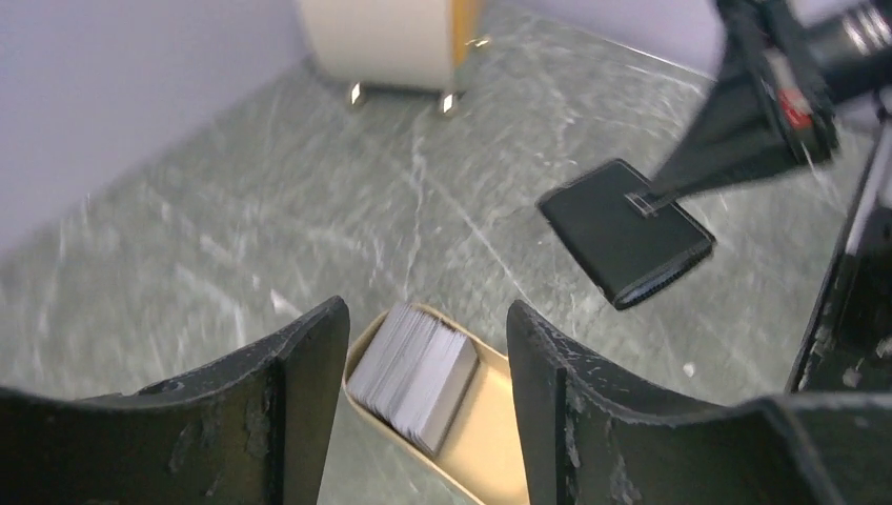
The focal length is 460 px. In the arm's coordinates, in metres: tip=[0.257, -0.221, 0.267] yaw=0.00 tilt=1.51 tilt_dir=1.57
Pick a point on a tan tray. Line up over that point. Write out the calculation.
Tan tray: pixel (478, 462)
Where the gripper would land: (448, 466)
Gap right in the image ≈ 0.023 m
Gap up in the image ≈ 0.004 m
Image right, in the arm's axes = (cos(yaw), sin(yaw)) = (cos(0.00), sin(0.00)) = (1.000, 0.000)
Image up, in the arm's axes = (-sin(yaw), cos(yaw)) = (0.000, 1.000)
Move = gap right * image right + gap up * image up = 0.023 * (1.000, 0.000) + 0.004 * (0.000, 1.000) = (0.023, 0.004) m
Goal = tip + move = (0.257, -0.221) + (0.023, 0.004) = (0.280, -0.217) m
Distance to move = sqrt(0.023^2 + 0.004^2) = 0.023 m
Lined up before the move (within 0.02 m)? 0.023 >= 0.02, so no
